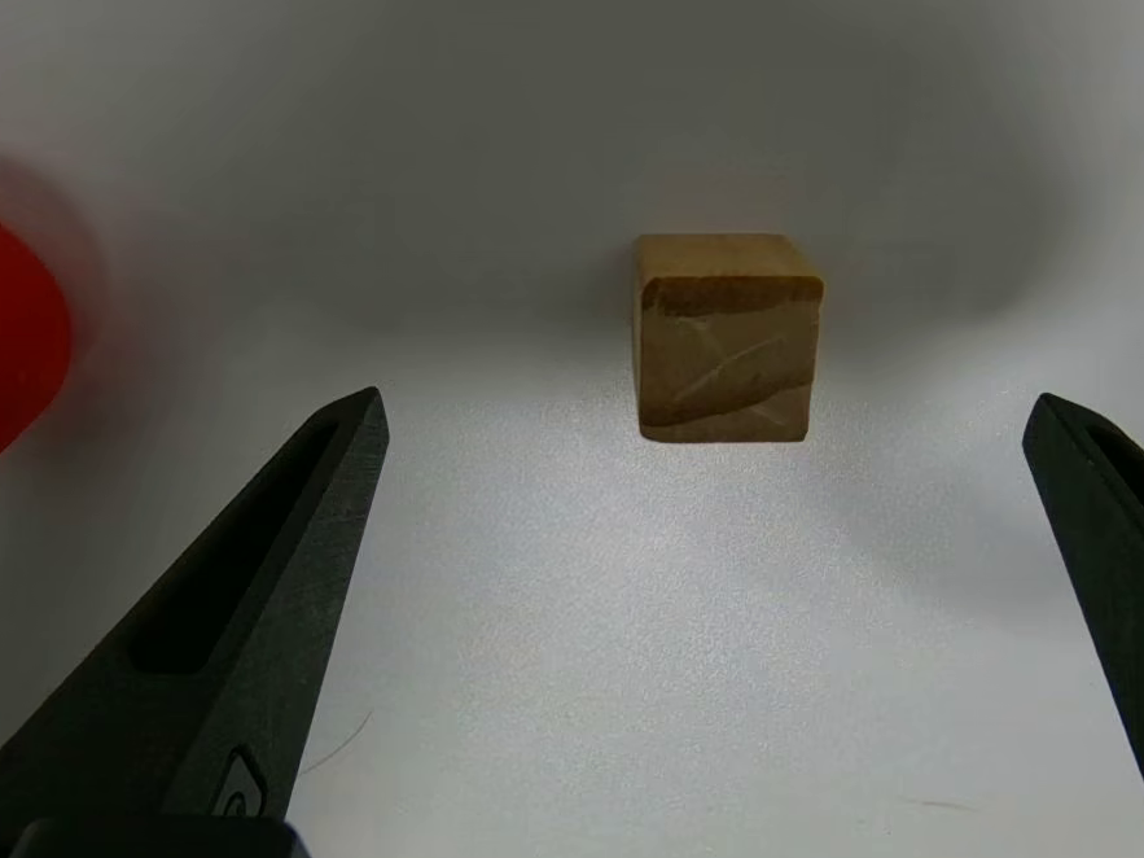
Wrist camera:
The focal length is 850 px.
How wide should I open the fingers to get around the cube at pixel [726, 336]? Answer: 2.7 centimetres
